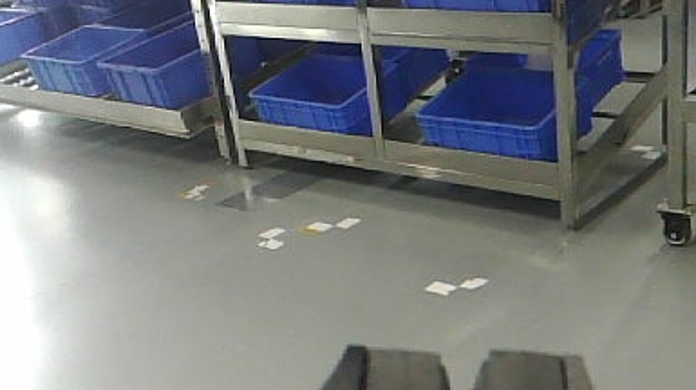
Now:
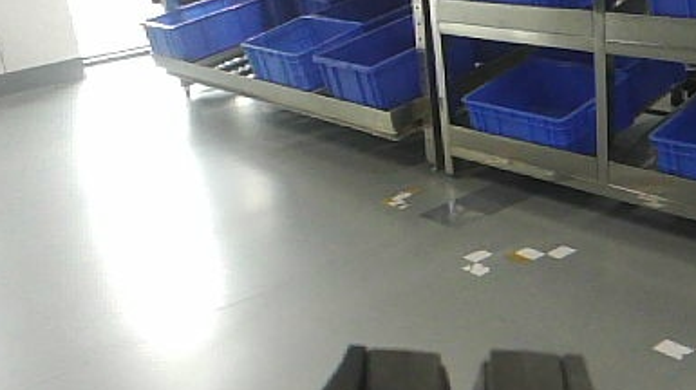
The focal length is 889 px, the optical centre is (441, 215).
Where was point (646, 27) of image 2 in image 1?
[401, 19]
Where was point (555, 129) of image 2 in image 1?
[335, 115]
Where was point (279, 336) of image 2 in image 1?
[85, 318]
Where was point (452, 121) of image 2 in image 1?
[241, 116]
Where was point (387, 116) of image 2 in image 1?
[178, 115]
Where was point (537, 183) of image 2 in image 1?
[327, 166]
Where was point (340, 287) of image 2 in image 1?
[143, 272]
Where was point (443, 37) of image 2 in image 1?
[225, 37]
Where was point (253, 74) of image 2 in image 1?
[37, 85]
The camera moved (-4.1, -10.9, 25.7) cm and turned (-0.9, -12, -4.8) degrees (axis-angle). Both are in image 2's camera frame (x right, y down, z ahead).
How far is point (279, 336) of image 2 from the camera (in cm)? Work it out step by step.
In image 1: (85, 318)
Lens distortion: small
Corrected for the turn = (85, 318) rotated by (0.9, 12, 4.8) degrees = (281, 277)
Shift in y = 277 - 336 = -59 px
Pixels from centre = 277 - 215 = 62 px
Depth = (focal length * move down - pixels from centre * move ahead) / shift = (889 * (-10.9) - 62 * 25.7) / (-59) = (-9690.1 - 1593.4) / (-59) = -11283.5 / (-59) = 191.2 cm
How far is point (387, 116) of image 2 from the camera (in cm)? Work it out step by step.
In image 1: (178, 115)
Lens distortion: small
Corrected for the turn = (178, 115) rotated by (0.9, 12, 4.8) degrees = (380, 92)
Shift in y = 92 - 116 = -24 px
Pixels from centre = 92 - 215 = -123 px
Depth = (focal length * move down - pixels from centre * move ahead) / shift = (889 * (-10.9) - (-123) * 25.7) / (-24) = (-9690.1 - (-3161.1)) / (-24) = -6529 / (-24) = 272.0 cm
